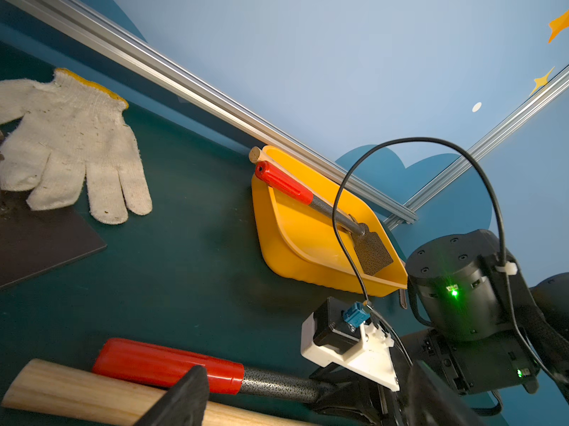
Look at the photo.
A laser rangefinder at the camera fires one pulse that strikes both the white work glove at pixel <71, 139> and the wooden handle at pixel <50, 388>. Does the reflection off the white work glove at pixel <71, 139> come back earlier? -> No
Swinging the camera to the right, is the white work glove at pixel <71, 139> lost from view later or earlier than the middle of the current shot? -> Earlier
Relative to the wooden handle at pixel <50, 388>, is steering to the left a move toward or away from it? -> Toward
In a depth map from this camera where larger values mean farther, would the white work glove at pixel <71, 139> have a smaller value than the wooden handle at pixel <50, 388>? -> No
